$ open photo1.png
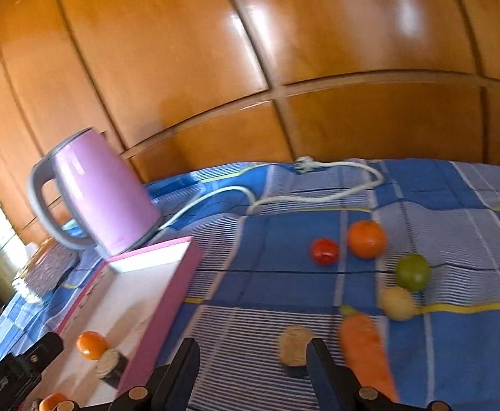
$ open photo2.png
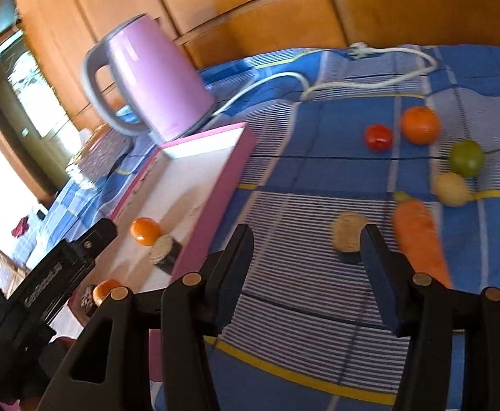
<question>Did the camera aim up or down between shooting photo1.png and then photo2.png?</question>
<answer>Down</answer>
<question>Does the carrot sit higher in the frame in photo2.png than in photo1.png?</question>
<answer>Yes</answer>
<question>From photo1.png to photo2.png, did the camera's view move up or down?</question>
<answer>Down</answer>
